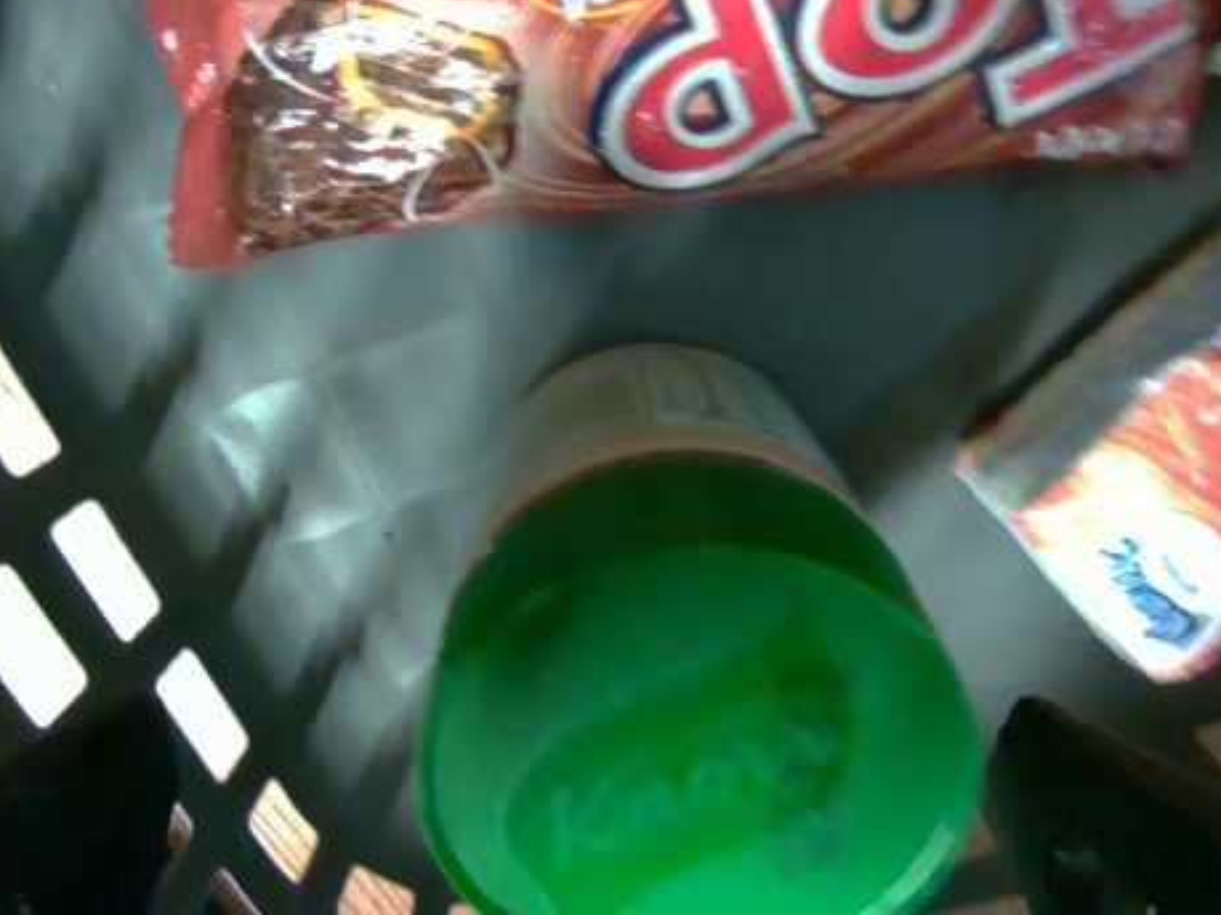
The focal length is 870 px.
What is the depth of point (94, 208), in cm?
15.8
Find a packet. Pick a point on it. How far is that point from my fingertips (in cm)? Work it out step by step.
Where the fingertips would meet: pixel (569, 743), depth ≈ 9.5 cm
Packet: pixel (432, 89), depth ≈ 13.4 cm
Forward = object depth - fingertip depth = 13.4 - 9.5 = 3.9 cm
Right of the fingertips ≈ -2.2 cm
Down from the fingertips ≈ -8.8 cm
Total distance = √(forward² + right² + down²) = √(3.9² + (-2.2)² + (-8.8)²) = 9.9 cm
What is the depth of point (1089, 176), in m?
0.15
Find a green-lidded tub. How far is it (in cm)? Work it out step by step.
Pixel: (698, 754)
Edges: (448, 630), (929, 630)
Apparent size = 929 - 448 = 481 px
Actual size ≈ 5.4 cm
Depth = focal length × actual size / apparent size = 870 × 5.4 / 481 = 9.8 cm
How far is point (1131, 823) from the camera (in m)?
0.07
